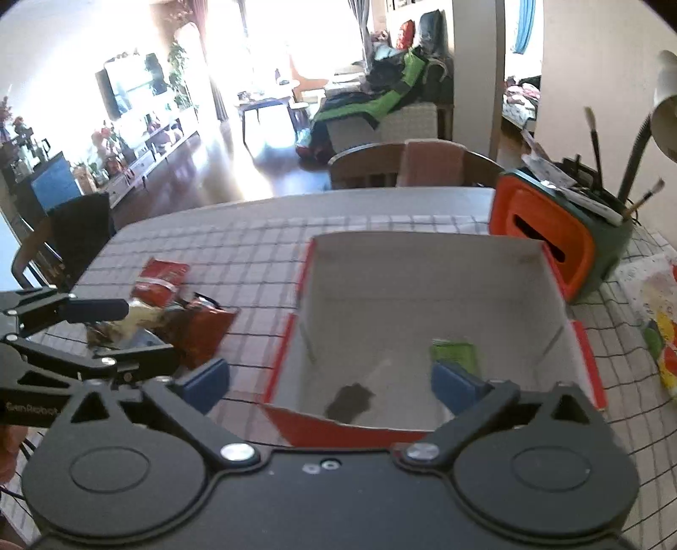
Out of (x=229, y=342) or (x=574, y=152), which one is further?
(x=574, y=152)

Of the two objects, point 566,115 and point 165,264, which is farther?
point 566,115

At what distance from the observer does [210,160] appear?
3103 mm

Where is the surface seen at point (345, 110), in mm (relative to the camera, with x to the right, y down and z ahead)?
(73, -1029, 1608)

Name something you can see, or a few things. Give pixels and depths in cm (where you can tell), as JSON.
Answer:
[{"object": "green snack packet", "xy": [452, 351], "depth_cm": 33.1}, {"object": "red packet", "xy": [163, 279], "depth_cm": 46.9}, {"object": "colourful printed sheet", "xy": [660, 321]}]

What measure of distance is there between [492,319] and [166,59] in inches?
191.84

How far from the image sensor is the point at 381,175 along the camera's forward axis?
0.790 meters

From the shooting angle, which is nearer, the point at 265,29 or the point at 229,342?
the point at 229,342

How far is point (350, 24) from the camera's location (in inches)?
128.30

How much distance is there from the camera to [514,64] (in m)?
2.732

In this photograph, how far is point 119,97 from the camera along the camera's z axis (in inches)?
94.58

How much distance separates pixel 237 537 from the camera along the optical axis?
3.5 cm

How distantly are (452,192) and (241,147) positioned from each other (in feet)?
10.652

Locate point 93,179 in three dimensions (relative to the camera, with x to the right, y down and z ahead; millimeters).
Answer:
(-2049, -938, 2003)

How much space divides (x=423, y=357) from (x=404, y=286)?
0.307 feet

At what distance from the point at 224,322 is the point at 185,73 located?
4.651 metres

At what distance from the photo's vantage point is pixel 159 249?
22.95 inches

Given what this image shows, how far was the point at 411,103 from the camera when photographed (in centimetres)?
165.4
